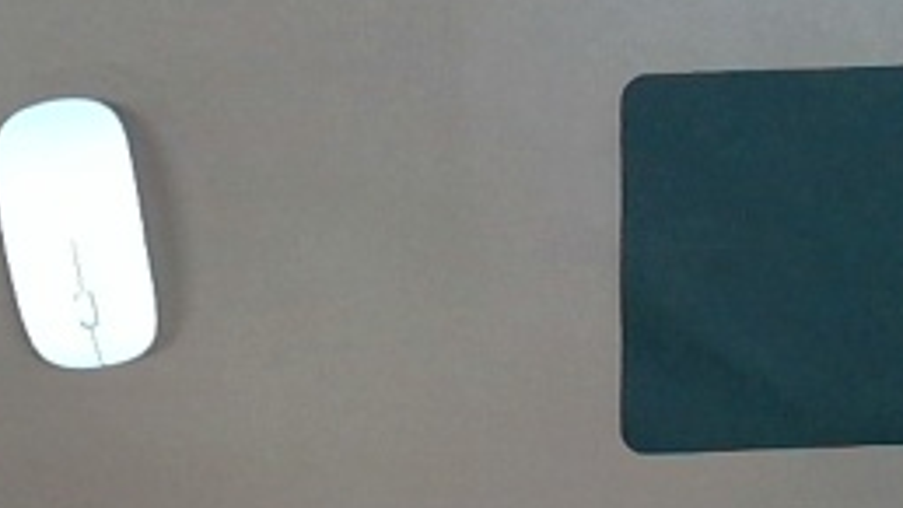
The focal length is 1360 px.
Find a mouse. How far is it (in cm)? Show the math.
Position in the image: (75, 229)
Edge pixels: (51, 99), (95, 365)
Apparent size = sqrt((95 - 51)^2 + (365 - 99)^2) = 270 px
True size ≈ 11.4 cm
Distance from the camera = focal length * true size / apparent size = 1360 * 11.4 / 270 = 57.4 cm
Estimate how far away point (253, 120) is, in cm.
57.0
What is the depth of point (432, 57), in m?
0.565
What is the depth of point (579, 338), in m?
0.585
